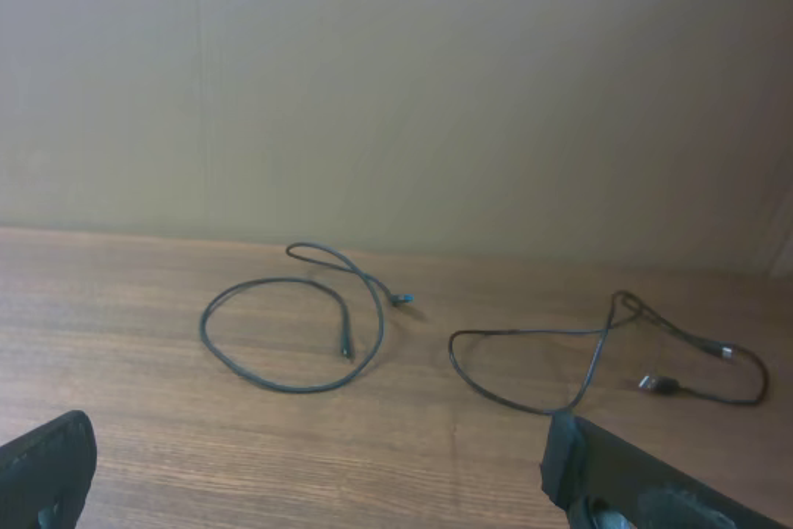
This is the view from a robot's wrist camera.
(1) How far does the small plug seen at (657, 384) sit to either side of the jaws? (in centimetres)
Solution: 27.4 cm right.
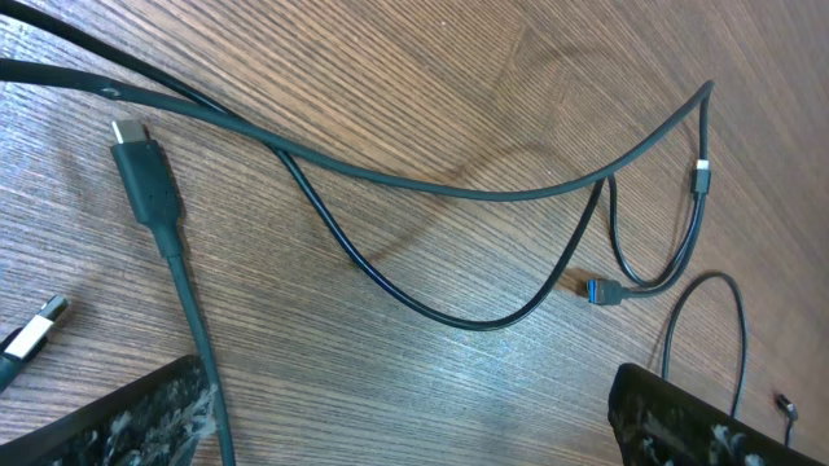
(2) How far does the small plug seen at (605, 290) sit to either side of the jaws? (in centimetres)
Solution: 10.6 cm right.
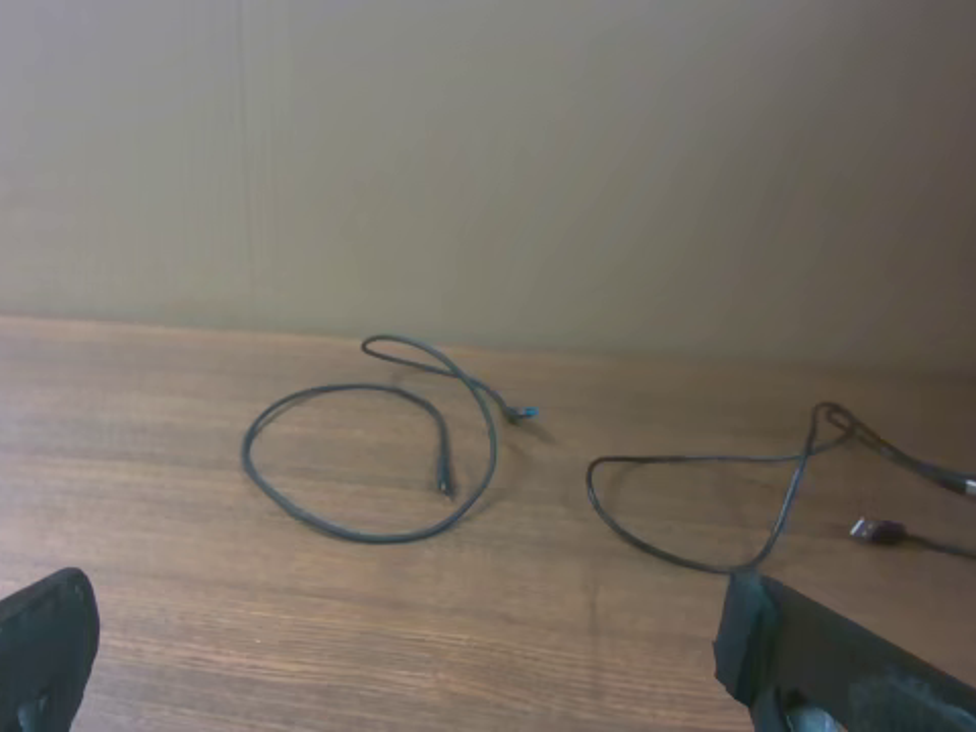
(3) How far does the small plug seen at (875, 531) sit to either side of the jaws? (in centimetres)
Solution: 27.2 cm right.
